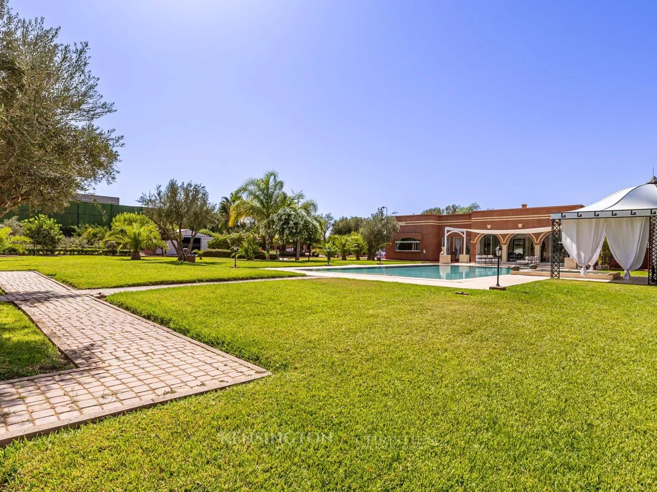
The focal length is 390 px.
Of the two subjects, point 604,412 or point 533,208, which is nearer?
point 604,412

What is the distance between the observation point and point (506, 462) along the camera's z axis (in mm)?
2511

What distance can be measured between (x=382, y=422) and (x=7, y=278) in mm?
14939

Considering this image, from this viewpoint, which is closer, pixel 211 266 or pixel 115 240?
pixel 211 266

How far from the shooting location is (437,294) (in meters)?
10.5

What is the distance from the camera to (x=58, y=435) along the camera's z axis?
2803 millimetres

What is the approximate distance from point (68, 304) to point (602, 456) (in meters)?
9.49

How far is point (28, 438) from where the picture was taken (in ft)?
9.19

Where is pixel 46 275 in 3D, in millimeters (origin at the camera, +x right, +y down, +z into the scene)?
(-10212, 1084, 14237)

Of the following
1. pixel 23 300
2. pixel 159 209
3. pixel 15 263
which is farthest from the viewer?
pixel 159 209

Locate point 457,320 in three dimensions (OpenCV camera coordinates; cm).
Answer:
(231, 133, 705)

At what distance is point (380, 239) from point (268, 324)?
2854 centimetres

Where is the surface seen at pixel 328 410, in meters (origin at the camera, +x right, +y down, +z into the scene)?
(0.00, 1.35, 3.21)

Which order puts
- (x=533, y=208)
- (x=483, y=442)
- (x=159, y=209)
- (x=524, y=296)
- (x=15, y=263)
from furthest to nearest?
(x=533, y=208) > (x=159, y=209) > (x=15, y=263) > (x=524, y=296) > (x=483, y=442)

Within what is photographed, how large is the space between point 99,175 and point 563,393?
9.19 m

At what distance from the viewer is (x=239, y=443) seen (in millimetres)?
2699

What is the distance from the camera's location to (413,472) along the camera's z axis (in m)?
2.39

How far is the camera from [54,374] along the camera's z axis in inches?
161

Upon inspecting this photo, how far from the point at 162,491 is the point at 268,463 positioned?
0.61 meters

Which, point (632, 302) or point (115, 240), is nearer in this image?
point (632, 302)

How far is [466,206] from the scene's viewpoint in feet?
243

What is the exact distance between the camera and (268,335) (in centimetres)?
574

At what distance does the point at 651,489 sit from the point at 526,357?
261 cm
